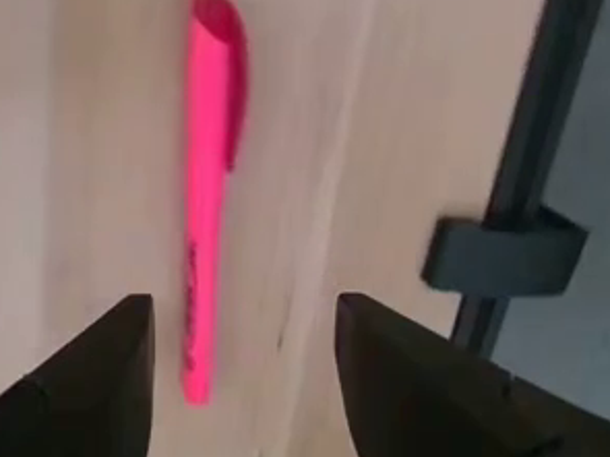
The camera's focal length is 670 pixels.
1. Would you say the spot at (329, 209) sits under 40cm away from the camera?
Yes.
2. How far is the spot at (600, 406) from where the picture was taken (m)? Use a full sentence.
The z-distance from the camera to the spot at (600, 406) is 0.321m.
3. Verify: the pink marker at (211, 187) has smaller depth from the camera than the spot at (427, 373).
No.
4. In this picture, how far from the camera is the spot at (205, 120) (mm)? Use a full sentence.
The distance from the camera to the spot at (205, 120) is 190mm.
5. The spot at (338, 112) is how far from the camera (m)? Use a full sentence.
The z-distance from the camera to the spot at (338, 112) is 0.214m.
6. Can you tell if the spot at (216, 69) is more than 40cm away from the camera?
No.
